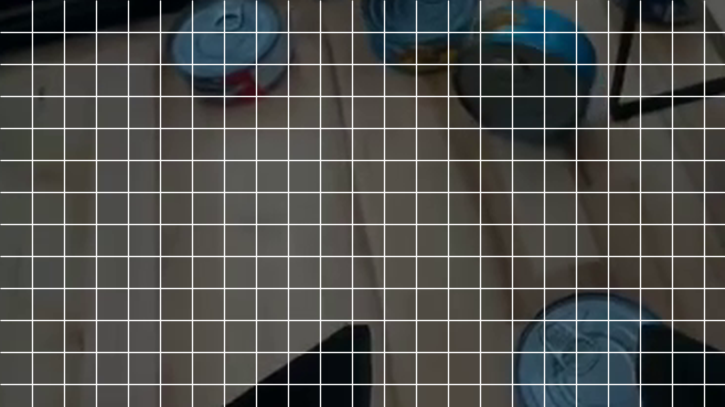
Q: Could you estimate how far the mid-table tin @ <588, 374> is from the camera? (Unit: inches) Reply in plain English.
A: About 12.6 inches from the camera.
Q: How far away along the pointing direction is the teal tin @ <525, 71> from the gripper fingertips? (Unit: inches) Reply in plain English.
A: Roughly 11.7 inches.
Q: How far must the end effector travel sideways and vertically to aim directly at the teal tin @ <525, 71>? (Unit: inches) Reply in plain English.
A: I'd say 1.5 inches to the right and 0.7 inches up.
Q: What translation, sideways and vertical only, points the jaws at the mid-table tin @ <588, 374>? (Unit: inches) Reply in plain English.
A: That's 2.4 inches to the right and 4.7 inches down.
